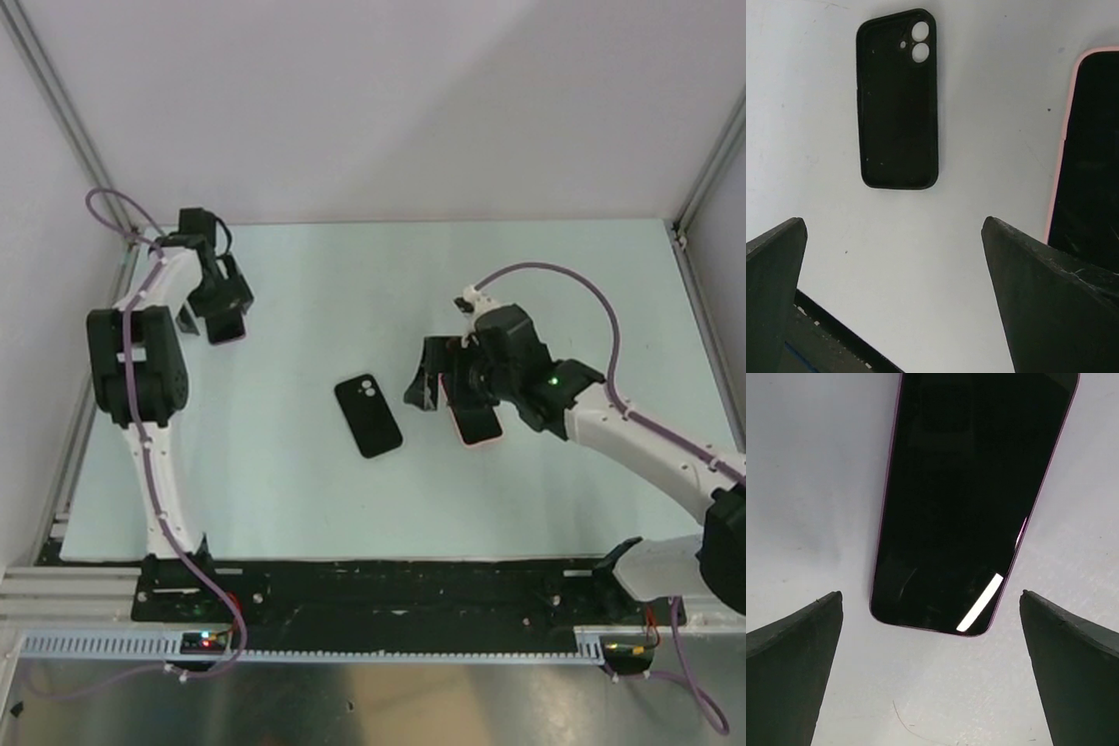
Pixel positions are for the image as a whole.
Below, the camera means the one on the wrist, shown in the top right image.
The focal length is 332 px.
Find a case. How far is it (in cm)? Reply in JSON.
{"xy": [898, 100], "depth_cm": 29.9}
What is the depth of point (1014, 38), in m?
0.249
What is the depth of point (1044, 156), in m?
0.245
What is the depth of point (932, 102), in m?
0.282
